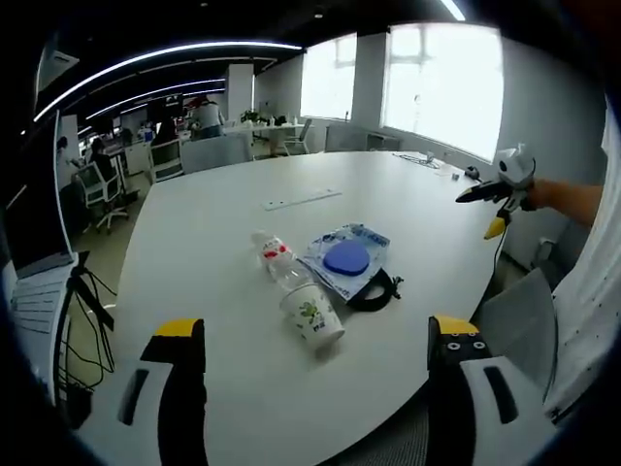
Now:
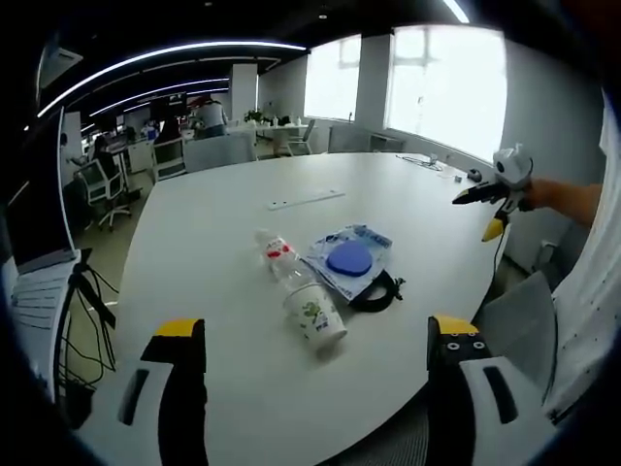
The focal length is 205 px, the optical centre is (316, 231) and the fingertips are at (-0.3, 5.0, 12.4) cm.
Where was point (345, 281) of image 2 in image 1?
[343, 280]
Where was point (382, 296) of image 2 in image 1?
[380, 295]
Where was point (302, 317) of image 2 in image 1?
[298, 318]
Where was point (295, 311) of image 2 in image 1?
[292, 311]
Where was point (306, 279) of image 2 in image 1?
[303, 279]
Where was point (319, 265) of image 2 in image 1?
[316, 265]
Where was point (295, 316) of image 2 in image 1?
[292, 316]
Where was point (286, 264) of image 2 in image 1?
[283, 264]
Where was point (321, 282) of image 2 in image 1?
[318, 282]
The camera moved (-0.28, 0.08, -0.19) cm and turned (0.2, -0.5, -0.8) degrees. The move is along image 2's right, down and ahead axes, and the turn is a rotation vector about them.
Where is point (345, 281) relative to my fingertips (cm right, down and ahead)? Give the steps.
Same point in image 1: (343, 280)
Lens distortion: small
With the camera's turn undone = (343, 280) rotated by (-0.2, 0.5, 0.8) degrees = (344, 281)
Shift in x = 344 - 345 = -1 px, too small to triangulate
Estimated depth ≈ 33.5 cm
Right of the camera ≈ 5.0 cm
Down from the camera ≈ 8.4 cm
From the fingertips = (right, down, depth) - fingertips = (5.0, 8.4, 33.5) - (-0.3, 5.0, 12.4) = (5.3, 3.4, 21.1) cm
Is that point where the fingertips would close? no
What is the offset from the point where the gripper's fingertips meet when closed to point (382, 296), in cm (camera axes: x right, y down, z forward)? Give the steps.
Same point in image 1: (380, 295)
Lens distortion: small
With the camera's turn undone = (380, 295) rotated by (-0.2, 0.5, 0.8) degrees = (381, 297)
Shift in x = 381 - 382 = -1 px, too small to triangulate
Estimated depth ≈ 34.0 cm
Right of the camera ≈ 11.9 cm
Down from the camera ≈ 11.7 cm
From the fingertips = (right, down, depth) - fingertips = (11.9, 11.7, 34.0) - (-0.3, 5.0, 12.4) = (12.2, 6.7, 21.6) cm
Is that point where the fingertips would close? no
